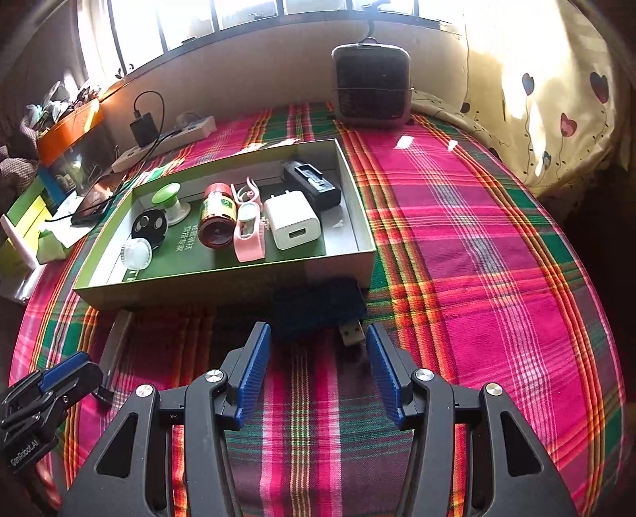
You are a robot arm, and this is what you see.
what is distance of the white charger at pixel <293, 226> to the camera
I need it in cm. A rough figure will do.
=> 16 centimeters.
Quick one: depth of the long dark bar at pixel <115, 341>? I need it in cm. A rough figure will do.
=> 13 centimeters.
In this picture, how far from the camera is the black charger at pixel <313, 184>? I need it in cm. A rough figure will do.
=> 19 centimeters.
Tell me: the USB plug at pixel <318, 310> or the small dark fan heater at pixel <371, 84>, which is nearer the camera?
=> The USB plug.
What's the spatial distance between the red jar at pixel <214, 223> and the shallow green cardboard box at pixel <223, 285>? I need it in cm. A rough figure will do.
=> 6 centimeters.
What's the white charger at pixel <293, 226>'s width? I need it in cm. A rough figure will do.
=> 3 centimeters.
